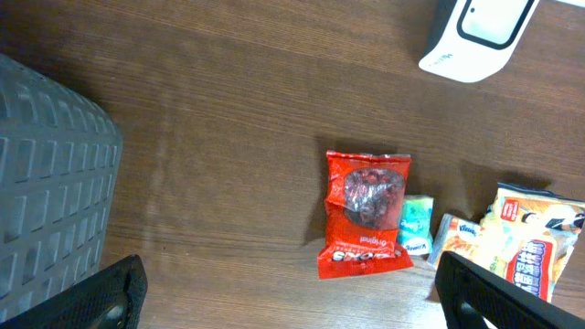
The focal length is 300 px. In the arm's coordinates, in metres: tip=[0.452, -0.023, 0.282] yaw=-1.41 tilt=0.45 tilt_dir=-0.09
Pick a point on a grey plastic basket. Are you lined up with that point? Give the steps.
Grey plastic basket: at (59, 132)
Going straight down, the gripper lands at: (266, 187)
Error right in the picture ≈ -0.150 m
Error up in the picture ≈ 0.053 m
Picture right, in the arm's axes = (cos(yaw), sin(yaw)) = (cos(-1.41), sin(-1.41)) = (0.160, -0.987)
Picture up, in the arm's axes = (-sin(yaw), cos(yaw)) = (0.987, 0.160)
Move = error right × picture right + error up × picture up = -0.150 × (0.160, -0.987) + 0.053 × (0.987, 0.160) = (0.028, 0.157) m
Target = tip + move = (0.452, -0.023) + (0.028, 0.157) = (0.480, 0.134) m
Distance to move = √(0.028² + 0.157²) = 0.159 m
Lined up (within 0.02 m)? 0.159 ≥ 0.02, so no
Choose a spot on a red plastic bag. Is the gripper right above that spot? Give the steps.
Red plastic bag: at (362, 251)
Going straight down, the gripper lands at: (266, 187)
Error right in the picture ≈ 0.117 m
Error up in the picture ≈ -0.078 m
Picture right, in the arm's axes = (cos(yaw), sin(yaw)) = (cos(-1.41), sin(-1.41)) = (0.160, -0.987)
Picture up, in the arm's axes = (-sin(yaw), cos(yaw)) = (0.987, 0.160)
Move = error right × picture right + error up × picture up = 0.117 × (0.160, -0.987) + (-0.078) × (0.987, 0.160) = (-0.058, -0.128) m
Target = tip + move = (0.452, -0.023) + (-0.058, -0.128) = (0.394, -0.151) m
Distance to move = √((-0.058)² + (-0.128)²) = 0.141 m
Lined up (within 0.02 m)? 0.141 ≥ 0.02, so no
